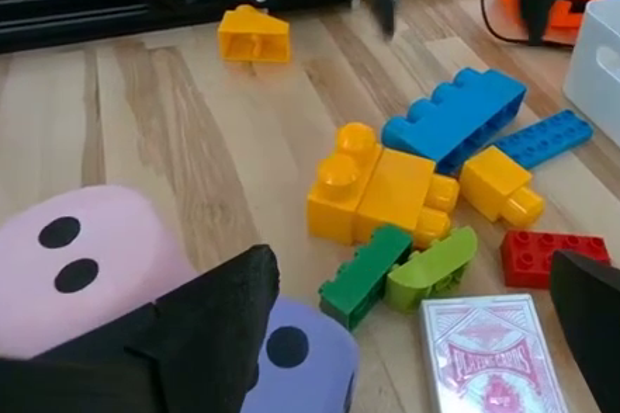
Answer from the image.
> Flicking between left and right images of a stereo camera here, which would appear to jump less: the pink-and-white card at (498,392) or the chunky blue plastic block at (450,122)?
The chunky blue plastic block
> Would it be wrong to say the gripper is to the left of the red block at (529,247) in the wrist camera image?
No
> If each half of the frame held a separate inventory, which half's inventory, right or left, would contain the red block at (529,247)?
Right
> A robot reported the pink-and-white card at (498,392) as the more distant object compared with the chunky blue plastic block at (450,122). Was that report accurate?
No
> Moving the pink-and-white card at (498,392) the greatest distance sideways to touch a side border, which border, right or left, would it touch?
Left
